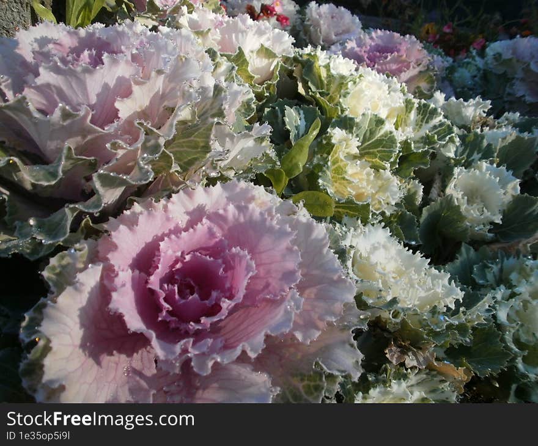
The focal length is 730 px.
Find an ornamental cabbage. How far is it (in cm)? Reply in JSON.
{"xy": [194, 305], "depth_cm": 58.8}
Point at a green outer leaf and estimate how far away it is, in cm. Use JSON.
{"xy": [196, 134], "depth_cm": 64.3}
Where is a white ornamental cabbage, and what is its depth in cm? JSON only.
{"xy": [243, 38], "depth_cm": 91.3}
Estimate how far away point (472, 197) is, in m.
0.933
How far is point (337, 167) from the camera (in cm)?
85.3
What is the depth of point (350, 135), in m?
0.852
